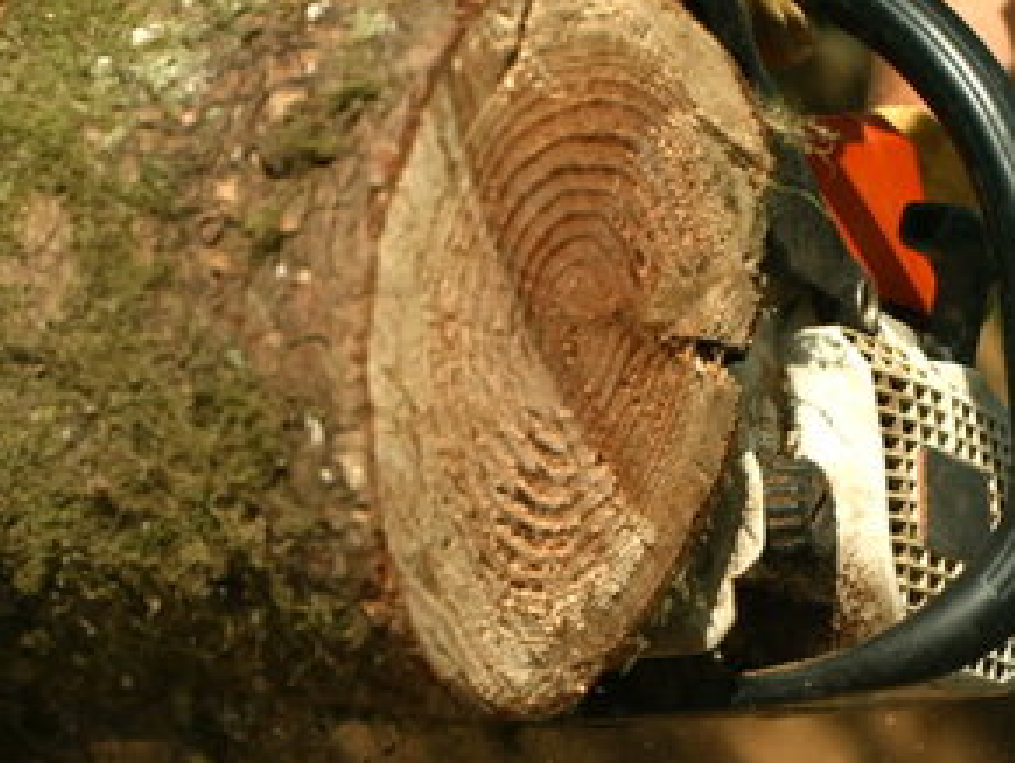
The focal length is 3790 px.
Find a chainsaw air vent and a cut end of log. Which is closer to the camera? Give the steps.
Chainsaw air vent: at (943, 481), depth ≈ 130.1 cm
Cut end of log: at (561, 327), depth ≈ 114.7 cm
Depths: 114.7 < 130.1
Answer: cut end of log
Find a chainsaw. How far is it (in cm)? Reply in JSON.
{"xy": [827, 372], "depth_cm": 127.1}
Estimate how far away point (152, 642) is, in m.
1.15
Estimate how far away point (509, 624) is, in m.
1.13
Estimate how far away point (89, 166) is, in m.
1.11
